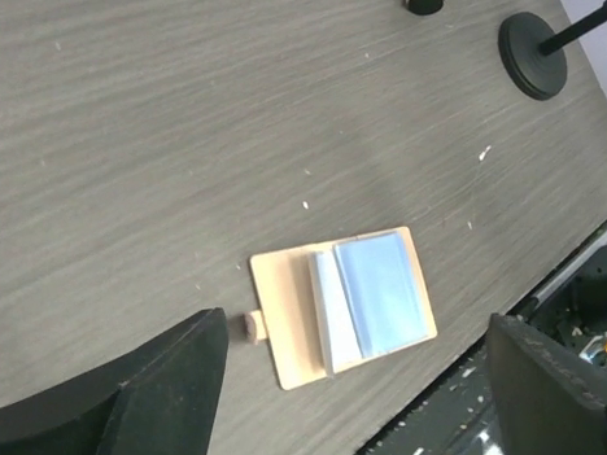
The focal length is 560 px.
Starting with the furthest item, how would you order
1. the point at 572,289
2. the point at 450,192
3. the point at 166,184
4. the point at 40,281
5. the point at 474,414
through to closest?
the point at 572,289, the point at 450,192, the point at 474,414, the point at 166,184, the point at 40,281

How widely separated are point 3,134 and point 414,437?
14.92 inches

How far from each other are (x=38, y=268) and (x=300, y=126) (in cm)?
23.0

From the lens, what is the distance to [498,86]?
0.627m

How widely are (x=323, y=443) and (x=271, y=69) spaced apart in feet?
1.012

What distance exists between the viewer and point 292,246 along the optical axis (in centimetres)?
45.2

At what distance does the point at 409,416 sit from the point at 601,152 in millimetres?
462

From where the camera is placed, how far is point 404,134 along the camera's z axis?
53.9cm

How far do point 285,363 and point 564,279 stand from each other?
13.82 inches

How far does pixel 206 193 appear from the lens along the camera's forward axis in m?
0.430

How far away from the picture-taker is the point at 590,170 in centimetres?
67.8

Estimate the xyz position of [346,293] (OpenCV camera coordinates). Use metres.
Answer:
(0.037, 0.055, 0.458)

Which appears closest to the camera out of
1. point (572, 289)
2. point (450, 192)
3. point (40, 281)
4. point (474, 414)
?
point (40, 281)

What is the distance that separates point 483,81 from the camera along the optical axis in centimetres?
61.6

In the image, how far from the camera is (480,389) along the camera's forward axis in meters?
0.508

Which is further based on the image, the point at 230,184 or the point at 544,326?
the point at 544,326

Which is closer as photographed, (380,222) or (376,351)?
(376,351)

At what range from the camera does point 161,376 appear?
0.103 meters

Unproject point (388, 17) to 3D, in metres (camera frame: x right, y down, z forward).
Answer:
(0.087, -0.212, 0.566)

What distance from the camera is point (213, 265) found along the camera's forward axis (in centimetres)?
41.8

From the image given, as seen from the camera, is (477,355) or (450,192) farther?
(450,192)

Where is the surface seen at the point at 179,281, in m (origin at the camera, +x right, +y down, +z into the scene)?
(-0.086, 0.039, 0.404)

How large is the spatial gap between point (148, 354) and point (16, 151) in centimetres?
31.6
